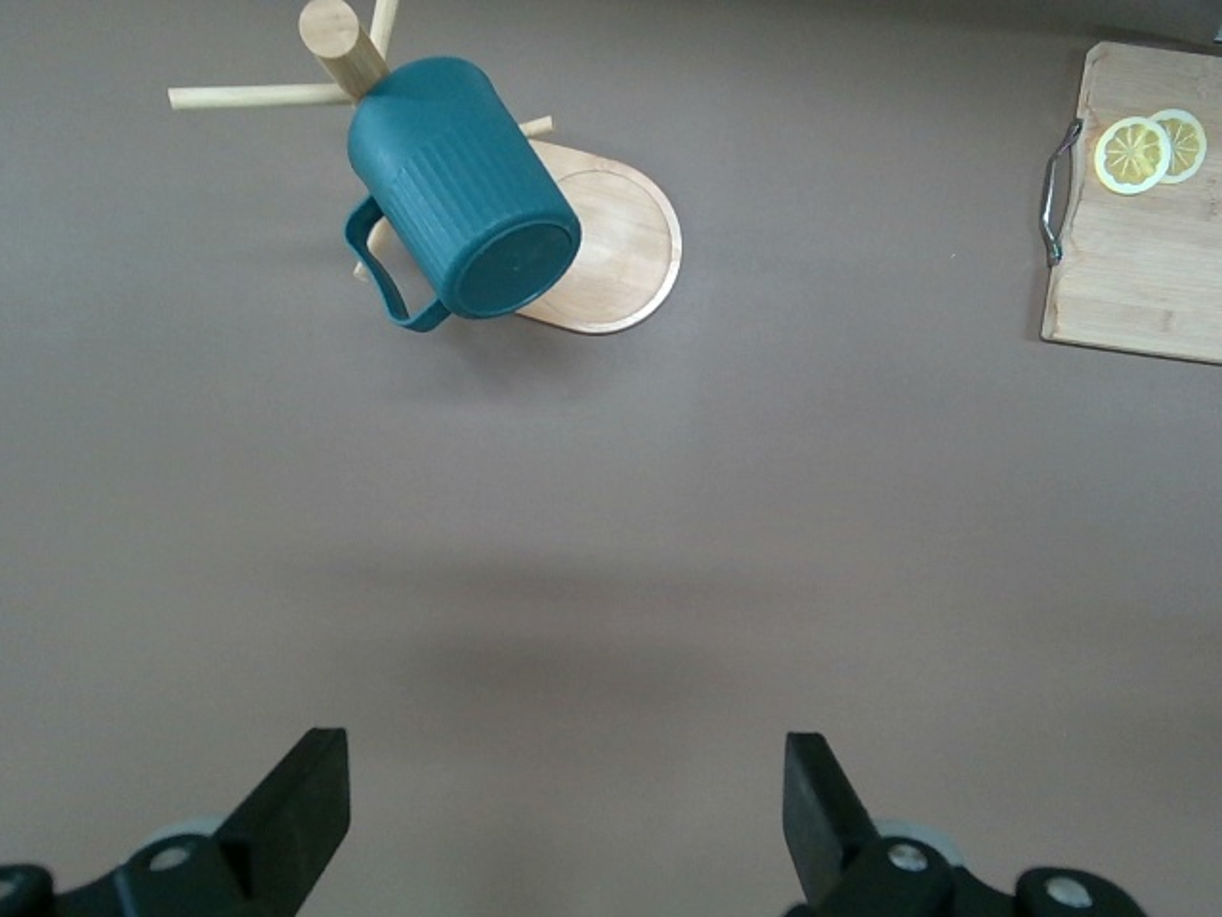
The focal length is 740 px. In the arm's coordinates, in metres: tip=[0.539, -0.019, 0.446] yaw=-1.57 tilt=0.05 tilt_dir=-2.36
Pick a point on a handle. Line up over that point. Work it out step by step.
Handle: at (388, 287)
Spot straight below the gripper: (584, 473)
Offset right in the image ≈ -0.098 m
Offset up in the image ≈ 0.128 m
Image right, in the arm's axes = (cos(yaw), sin(yaw)) = (cos(-1.57), sin(-1.57)) = (0.001, -1.000)
Image up, in the arm's axes = (-sin(yaw), cos(yaw)) = (1.000, 0.001)
Move = offset right × image right + offset up × image up = -0.098 × (0.001, -1.000) + 0.128 × (1.000, 0.001) = (0.128, 0.098) m
New position = tip + move = (0.539, -0.019) + (0.128, 0.098) = (0.667, 0.079) m
Length of the move = √(0.128² + 0.098²) = 0.161 m
Lined up to begin with (within 0.02 m)? 0.161 ≥ 0.02, so no
